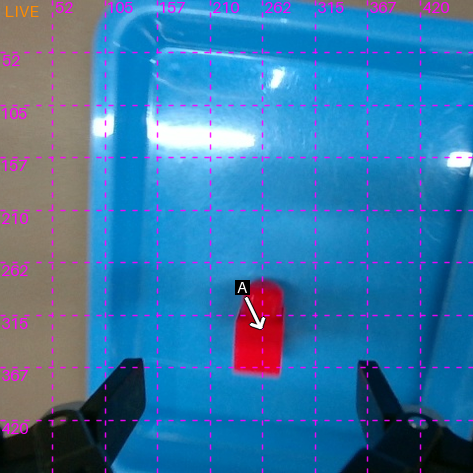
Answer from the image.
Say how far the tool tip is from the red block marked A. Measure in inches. ~2.9 inches.
